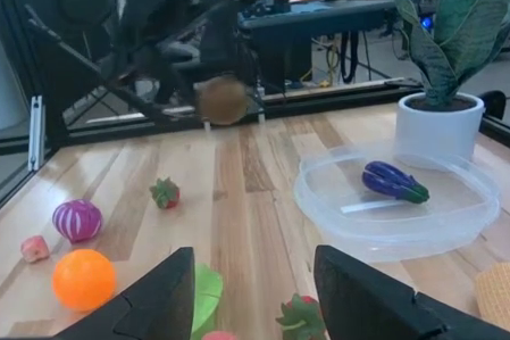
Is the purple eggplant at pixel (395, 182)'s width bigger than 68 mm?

No

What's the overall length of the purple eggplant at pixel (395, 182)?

Looks like 69 mm.

